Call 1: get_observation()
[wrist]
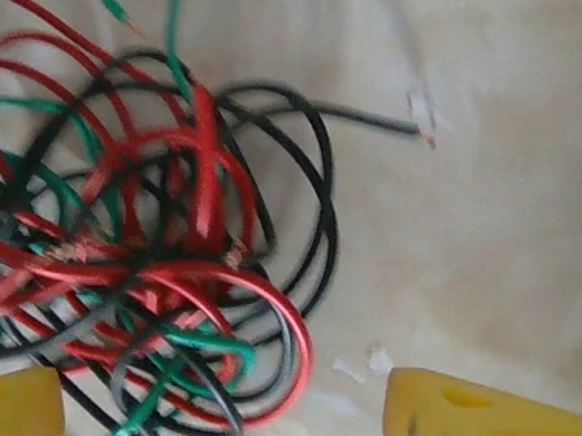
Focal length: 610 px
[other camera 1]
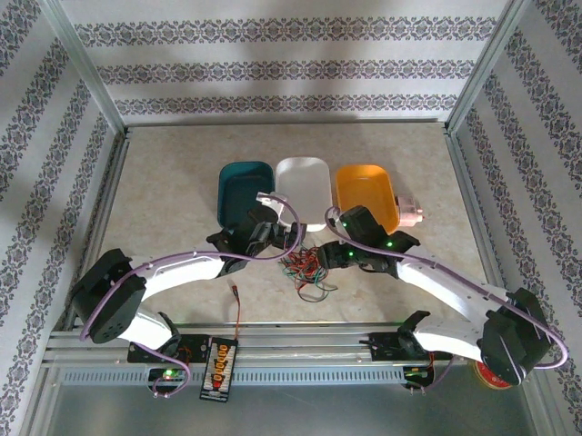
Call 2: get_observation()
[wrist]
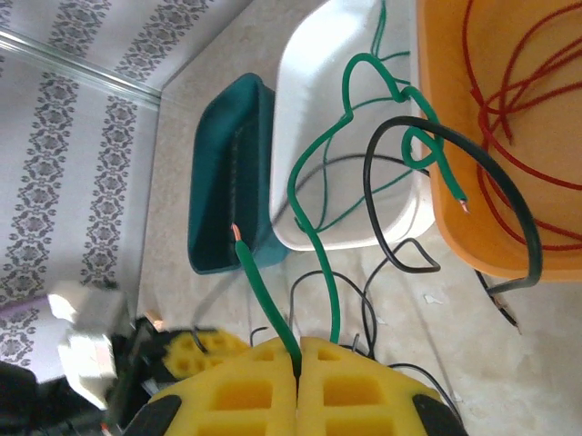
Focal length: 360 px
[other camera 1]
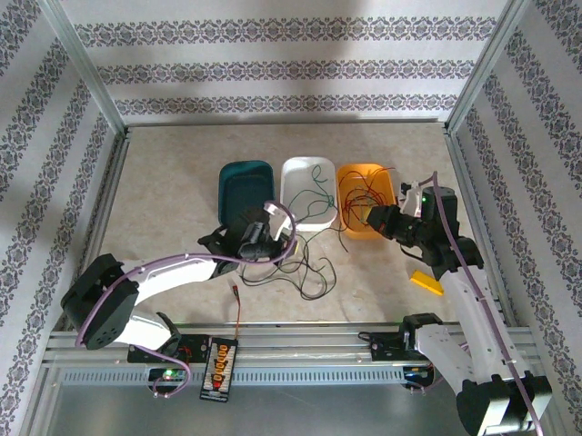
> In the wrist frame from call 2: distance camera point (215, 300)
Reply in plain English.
Approximately 21.0 in.
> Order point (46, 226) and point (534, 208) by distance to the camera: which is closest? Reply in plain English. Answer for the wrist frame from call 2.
The nearer one is point (534, 208).
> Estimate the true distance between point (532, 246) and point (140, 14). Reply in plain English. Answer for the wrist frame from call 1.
About 5.4 in apart.
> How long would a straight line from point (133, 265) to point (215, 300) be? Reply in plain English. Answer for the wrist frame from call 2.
15.8 in
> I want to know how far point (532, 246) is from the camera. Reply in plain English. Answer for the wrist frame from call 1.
I'd estimate 6.7 in.
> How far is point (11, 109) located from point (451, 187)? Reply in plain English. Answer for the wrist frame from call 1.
Around 5.8 in, point to point.
